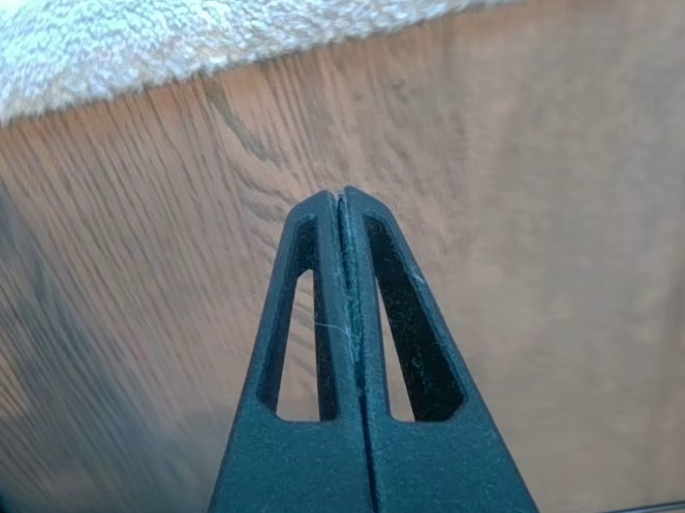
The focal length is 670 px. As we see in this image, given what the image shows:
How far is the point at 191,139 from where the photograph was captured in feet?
1.124

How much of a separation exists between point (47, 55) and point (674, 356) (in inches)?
17.14

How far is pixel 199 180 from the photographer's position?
357 mm

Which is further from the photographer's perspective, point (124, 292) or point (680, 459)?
point (680, 459)

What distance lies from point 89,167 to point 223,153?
0.239 feet

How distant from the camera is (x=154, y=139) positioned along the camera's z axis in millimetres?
340

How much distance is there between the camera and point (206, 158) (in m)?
0.349

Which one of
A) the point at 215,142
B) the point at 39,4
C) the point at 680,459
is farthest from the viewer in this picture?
the point at 680,459

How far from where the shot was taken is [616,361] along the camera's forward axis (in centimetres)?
47.3

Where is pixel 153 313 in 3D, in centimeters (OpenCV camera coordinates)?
(-11.9, 3.6, 41.0)

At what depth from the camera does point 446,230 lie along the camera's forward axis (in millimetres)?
392

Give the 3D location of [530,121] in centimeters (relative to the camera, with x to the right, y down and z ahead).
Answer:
(9.7, -7.1, 35.5)

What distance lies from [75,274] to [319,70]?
0.190 metres

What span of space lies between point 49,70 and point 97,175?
65 millimetres

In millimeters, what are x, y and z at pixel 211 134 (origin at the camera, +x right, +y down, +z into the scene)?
(-69, -64, 342)

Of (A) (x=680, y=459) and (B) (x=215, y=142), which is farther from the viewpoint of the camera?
(A) (x=680, y=459)

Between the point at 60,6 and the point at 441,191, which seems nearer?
the point at 60,6

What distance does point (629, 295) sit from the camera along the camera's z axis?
43.7 cm

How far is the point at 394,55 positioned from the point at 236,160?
0.098 metres

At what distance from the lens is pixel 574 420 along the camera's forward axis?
0.505m

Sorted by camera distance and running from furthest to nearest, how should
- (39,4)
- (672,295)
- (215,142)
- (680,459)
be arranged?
1. (680,459)
2. (672,295)
3. (215,142)
4. (39,4)

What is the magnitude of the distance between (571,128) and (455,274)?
0.354 feet

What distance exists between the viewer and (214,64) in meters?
0.314
